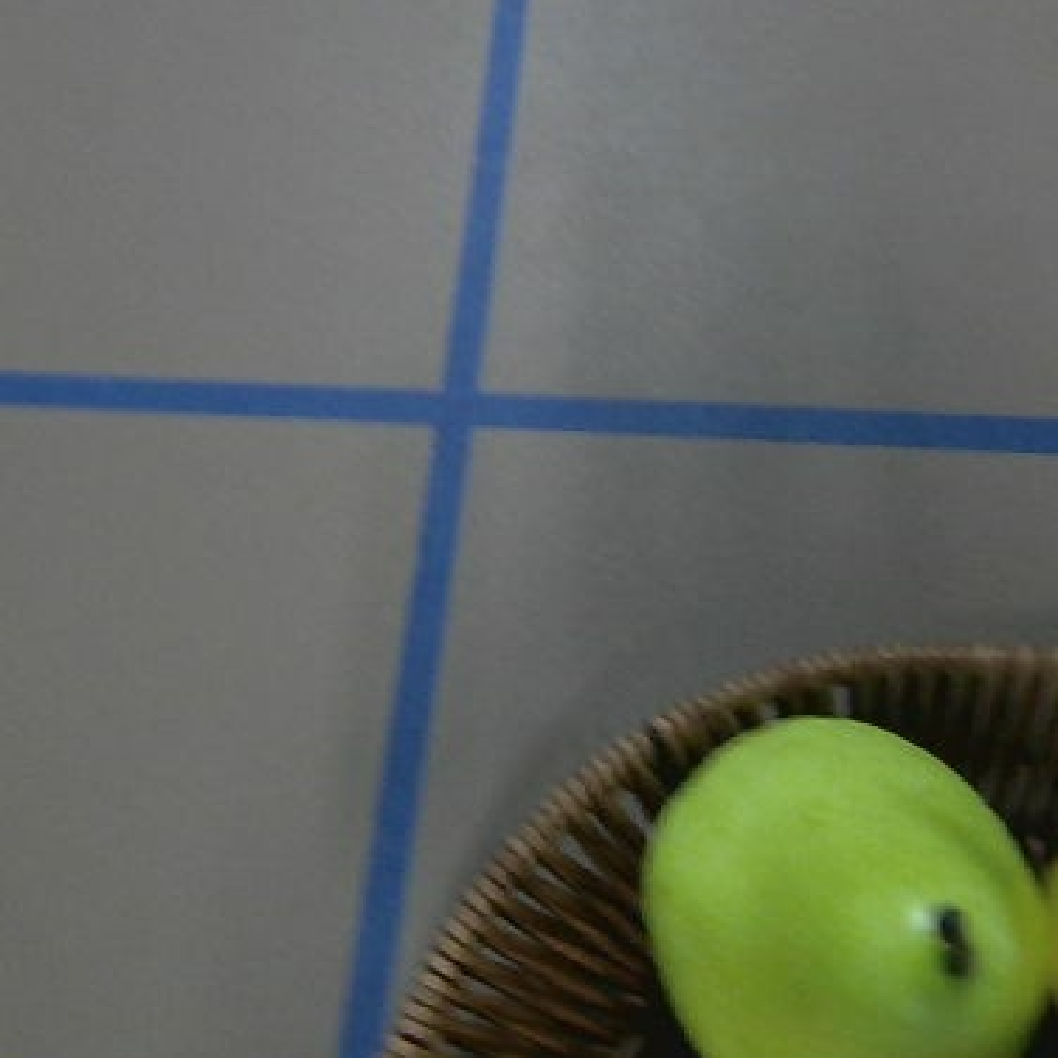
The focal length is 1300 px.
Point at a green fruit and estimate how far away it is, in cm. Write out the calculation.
Position in the image: (915, 977)
Opposite edges: (642, 907), (1042, 907)
Apparent span = 1042 - 642 = 400 px
Actual span ≈ 6.3 cm
Distance from the camera = focal length × actual span / apparent span = 1300 × 6.3 / 400 = 20.5 cm
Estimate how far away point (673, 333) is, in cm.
33.0
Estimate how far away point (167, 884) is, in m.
0.285
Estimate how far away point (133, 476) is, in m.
0.320
